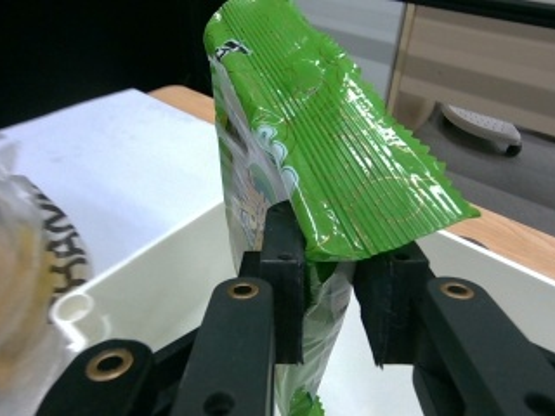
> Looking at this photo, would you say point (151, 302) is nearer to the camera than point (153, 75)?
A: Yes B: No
A
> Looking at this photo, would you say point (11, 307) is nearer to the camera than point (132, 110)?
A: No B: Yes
B
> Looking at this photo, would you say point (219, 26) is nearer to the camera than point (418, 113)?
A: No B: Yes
B
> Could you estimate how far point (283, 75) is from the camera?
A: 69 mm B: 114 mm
B
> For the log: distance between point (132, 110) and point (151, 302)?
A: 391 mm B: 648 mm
A
